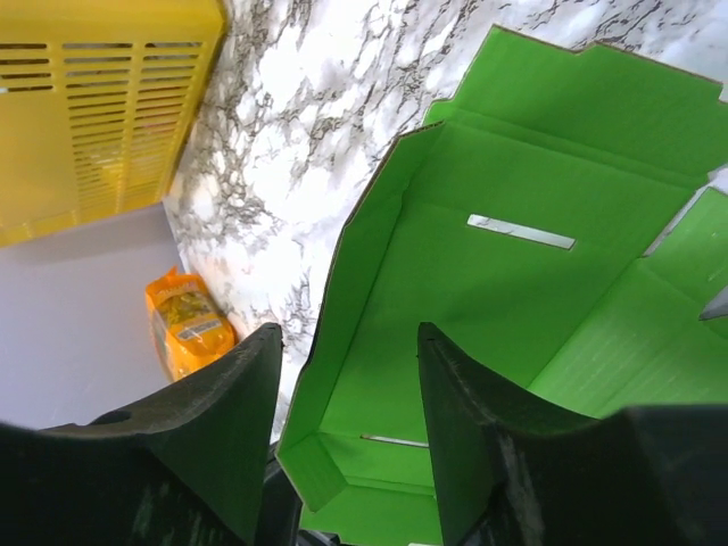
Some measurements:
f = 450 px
If the robot was trying to centre the box at (504, 221), did its aim overshoot to the right?
Answer: no
If you push the yellow basket at (102, 76) toward the centre of the photo, on which side of it are you, right or left?
Answer: left
Sliding the box at (504, 221) straight sideways out of the frame, which way is the shorter trip, right or left?
Answer: right
